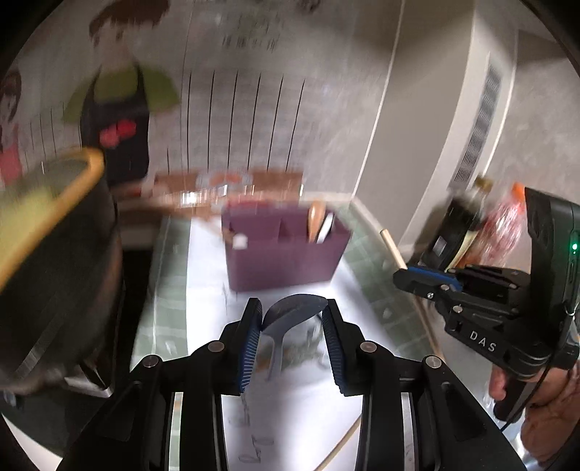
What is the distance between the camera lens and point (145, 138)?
313 mm

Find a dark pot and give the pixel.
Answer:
(54, 261)

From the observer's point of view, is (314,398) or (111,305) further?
(314,398)

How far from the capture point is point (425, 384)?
53 millimetres

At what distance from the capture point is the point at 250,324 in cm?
9.4

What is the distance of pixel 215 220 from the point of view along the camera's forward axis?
46.3 centimetres

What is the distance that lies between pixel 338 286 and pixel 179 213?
35.3 cm

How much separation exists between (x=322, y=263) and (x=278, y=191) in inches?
8.38

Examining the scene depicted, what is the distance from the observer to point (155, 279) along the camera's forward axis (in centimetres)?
31.0

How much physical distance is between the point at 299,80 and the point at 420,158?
0.258 metres

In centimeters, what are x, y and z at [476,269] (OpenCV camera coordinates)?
(17.3, 2.3, 15.5)

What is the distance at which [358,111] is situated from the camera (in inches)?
15.48

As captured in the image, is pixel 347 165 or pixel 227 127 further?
pixel 347 165

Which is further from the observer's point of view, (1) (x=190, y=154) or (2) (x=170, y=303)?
(1) (x=190, y=154)

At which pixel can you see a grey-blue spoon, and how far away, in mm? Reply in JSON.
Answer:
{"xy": [290, 315], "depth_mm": 113}

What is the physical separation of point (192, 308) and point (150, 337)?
0.082 meters

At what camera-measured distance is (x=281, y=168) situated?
446mm

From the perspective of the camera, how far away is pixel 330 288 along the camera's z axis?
38.2 centimetres

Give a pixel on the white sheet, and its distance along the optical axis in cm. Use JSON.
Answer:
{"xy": [206, 290], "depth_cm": 33.3}

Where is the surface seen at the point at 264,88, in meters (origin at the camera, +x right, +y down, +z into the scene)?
(-0.048, -0.276, 0.324)
